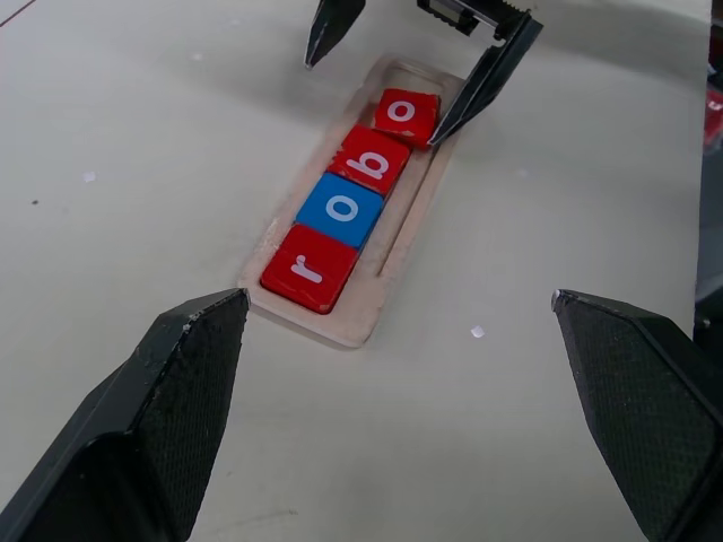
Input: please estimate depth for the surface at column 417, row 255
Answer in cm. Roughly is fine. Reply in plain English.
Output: Depth: 20cm.
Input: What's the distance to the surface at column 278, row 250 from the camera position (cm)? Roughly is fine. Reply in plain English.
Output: The depth is 18cm.
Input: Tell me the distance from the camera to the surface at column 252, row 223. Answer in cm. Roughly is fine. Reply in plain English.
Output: Estimated at 20cm.
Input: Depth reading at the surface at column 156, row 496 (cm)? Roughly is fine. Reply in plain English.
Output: Approximately 6cm.
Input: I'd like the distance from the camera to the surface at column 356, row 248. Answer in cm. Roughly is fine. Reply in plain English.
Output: Approximately 19cm.
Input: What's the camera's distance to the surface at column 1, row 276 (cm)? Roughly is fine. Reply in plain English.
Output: I'd estimate 17cm.
